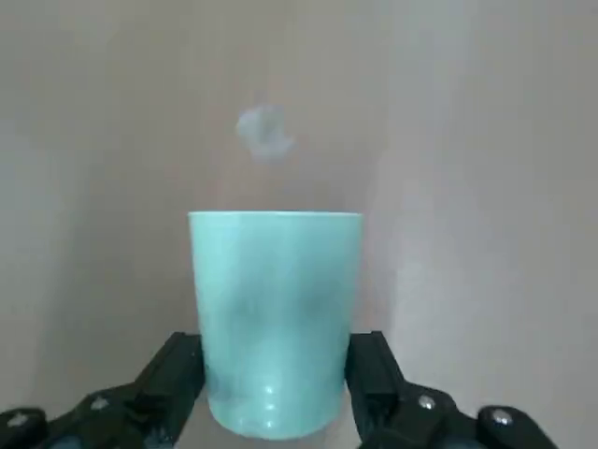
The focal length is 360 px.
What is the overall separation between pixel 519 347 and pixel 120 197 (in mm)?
303

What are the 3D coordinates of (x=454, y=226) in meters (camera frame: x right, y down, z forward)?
(0.105, -0.001, 0.248)

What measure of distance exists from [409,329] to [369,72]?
7.34 inches

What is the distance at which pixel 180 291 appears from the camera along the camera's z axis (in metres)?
0.264

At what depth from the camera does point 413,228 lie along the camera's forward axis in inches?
9.89

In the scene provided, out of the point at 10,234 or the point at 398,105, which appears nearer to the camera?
the point at 398,105

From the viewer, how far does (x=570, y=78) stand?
250 mm

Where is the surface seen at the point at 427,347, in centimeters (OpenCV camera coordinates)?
(8.4, 8.0, 24.2)

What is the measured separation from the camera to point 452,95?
25.8 centimetres

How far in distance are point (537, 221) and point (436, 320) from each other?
96 millimetres

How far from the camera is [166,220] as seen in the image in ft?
0.887

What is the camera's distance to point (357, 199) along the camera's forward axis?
0.844 ft

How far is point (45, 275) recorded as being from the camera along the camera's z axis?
276 millimetres

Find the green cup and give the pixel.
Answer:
(277,317)

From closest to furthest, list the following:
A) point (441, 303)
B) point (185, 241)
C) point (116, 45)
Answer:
point (441, 303), point (185, 241), point (116, 45)

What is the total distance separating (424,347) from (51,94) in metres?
0.348

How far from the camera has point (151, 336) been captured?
262mm

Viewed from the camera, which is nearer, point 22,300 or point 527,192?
point 527,192
